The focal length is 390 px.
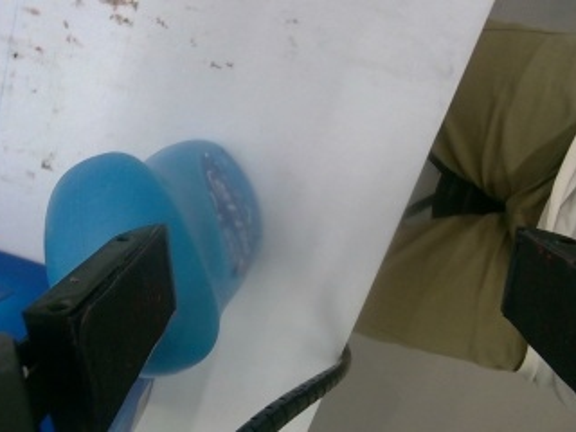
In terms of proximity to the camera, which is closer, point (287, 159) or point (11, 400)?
point (11, 400)

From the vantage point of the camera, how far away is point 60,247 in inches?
4.70

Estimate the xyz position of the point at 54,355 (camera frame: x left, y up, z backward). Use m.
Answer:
(0.037, -0.022, -0.063)

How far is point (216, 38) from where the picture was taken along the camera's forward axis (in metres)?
0.258

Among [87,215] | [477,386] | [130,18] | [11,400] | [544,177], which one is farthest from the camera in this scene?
[477,386]

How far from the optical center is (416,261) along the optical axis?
0.412 meters

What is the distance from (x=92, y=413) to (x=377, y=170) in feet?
0.779

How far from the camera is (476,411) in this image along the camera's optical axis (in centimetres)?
105.4

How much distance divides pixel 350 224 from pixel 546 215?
0.207 metres

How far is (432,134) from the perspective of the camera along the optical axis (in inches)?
10.57

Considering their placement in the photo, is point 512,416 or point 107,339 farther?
point 512,416

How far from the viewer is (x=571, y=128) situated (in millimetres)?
347

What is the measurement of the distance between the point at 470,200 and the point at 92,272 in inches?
19.12

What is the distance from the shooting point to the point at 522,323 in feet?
0.294

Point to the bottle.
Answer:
(206, 207)

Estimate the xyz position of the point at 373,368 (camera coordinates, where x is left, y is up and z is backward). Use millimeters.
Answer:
(-227, -404, -1029)

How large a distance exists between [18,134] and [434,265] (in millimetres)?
381

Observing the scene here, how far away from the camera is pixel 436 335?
402 mm
